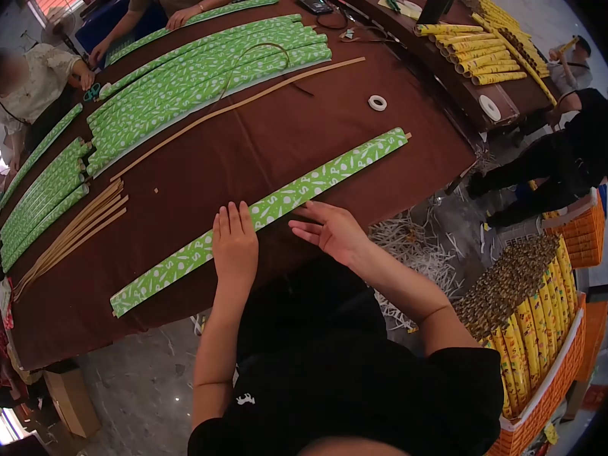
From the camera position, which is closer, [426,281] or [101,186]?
[426,281]

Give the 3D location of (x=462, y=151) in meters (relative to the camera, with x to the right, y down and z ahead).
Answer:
(0.412, -0.196, 0.478)

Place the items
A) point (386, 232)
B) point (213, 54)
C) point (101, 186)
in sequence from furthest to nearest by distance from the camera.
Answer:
point (386, 232) > point (213, 54) > point (101, 186)

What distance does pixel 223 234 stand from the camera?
35.3cm

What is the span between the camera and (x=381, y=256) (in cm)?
33.4

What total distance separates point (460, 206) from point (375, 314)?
3.787 ft

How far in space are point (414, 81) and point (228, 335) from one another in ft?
2.47

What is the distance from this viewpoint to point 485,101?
0.42 m

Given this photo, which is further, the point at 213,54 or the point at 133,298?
the point at 213,54

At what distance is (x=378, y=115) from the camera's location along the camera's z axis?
47.2 centimetres

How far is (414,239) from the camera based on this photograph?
1187 millimetres

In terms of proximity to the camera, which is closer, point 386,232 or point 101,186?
point 101,186

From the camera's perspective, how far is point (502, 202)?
132.3cm

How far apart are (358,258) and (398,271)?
0.221 ft

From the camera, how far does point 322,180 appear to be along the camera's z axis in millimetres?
400

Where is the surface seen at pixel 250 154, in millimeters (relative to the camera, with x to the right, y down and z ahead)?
(-104, -146, 436)

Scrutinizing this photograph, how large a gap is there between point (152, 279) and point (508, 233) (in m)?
1.95

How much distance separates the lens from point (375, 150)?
1.377ft

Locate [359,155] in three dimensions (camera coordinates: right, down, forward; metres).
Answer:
(0.104, -0.135, 0.414)

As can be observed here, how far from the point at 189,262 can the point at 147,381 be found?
1.32 m

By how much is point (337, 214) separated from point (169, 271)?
0.30m

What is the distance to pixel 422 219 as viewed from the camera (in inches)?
48.31

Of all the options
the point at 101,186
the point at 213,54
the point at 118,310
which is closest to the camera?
the point at 118,310
